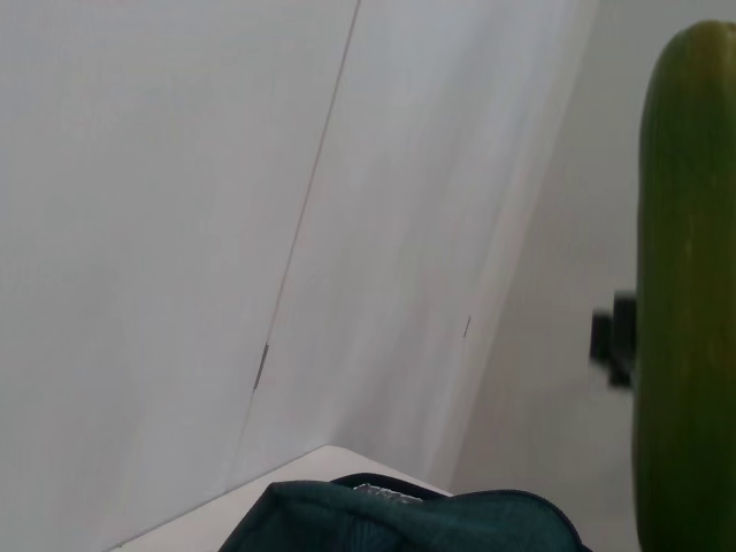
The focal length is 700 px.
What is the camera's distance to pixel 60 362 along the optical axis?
1.300 feet

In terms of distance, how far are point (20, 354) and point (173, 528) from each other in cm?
24.3

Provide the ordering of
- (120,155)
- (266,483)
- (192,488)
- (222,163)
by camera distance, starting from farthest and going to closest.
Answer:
(266,483) > (192,488) > (222,163) > (120,155)

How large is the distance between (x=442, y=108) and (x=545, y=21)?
426 millimetres

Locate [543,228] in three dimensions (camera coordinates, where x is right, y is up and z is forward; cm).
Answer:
(40.7, 11.4, 156.4)

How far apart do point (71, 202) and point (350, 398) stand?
1.708 ft

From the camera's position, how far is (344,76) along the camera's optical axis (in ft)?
1.942

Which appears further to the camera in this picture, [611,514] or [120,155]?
[611,514]

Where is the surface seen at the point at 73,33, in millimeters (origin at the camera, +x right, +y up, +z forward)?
(-138, 118, 341)

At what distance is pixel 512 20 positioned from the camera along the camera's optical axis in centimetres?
96.0

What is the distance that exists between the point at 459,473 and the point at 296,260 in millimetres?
1136

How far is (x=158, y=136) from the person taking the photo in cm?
41.3

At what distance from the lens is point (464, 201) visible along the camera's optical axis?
3.326 feet

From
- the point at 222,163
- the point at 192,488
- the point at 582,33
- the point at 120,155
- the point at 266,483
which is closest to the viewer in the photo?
the point at 120,155

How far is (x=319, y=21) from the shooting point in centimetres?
53.2

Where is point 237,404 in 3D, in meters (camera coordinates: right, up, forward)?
(-0.104, -0.106, 0.594)

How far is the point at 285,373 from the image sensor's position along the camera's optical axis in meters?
0.659

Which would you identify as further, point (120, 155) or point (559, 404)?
point (559, 404)

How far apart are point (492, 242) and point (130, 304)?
2.969ft

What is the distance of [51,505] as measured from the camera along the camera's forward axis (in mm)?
426

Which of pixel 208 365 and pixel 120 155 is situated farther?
pixel 208 365

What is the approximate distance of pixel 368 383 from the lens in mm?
879

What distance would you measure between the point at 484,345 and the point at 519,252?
0.226 m
